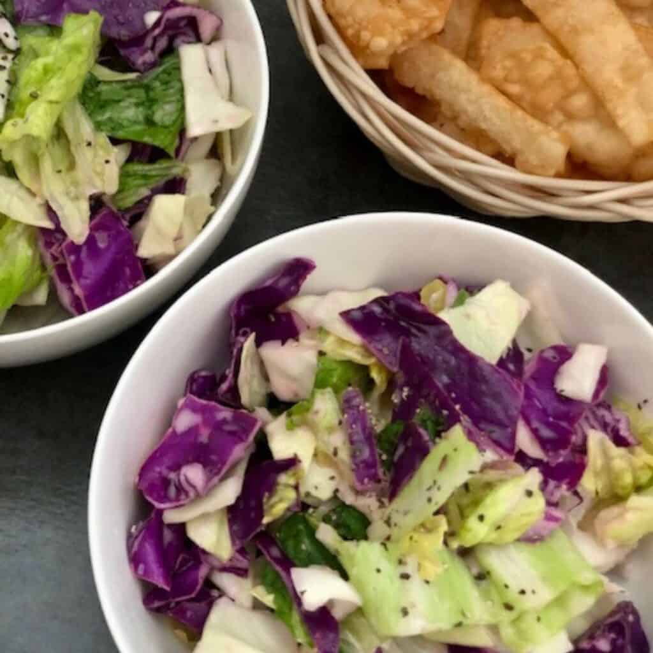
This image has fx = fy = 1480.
Question: The romaine lettuce piece seen at 414,592 — how wide is it in reality? Give it in mm.
Answer: 24 mm.

Question: How far are the romaine lettuce piece seen at 414,592 and the purple cabbage piece seen at 442,367 from each other? Give it in mm.
Answer: 60 mm.

Question: Guess the length of the golden fried snack seen at 481,107. Give it in mm.
Answer: 58 mm.

Question: How long is the romaine lettuce piece seen at 414,592, as best you can tell? Give it in mm.
Answer: 55 mm.

Question: Compute the depth of the purple cabbage piece seen at 442,367 in camera coordinates. Give it in mm.
Answer: 399 mm.

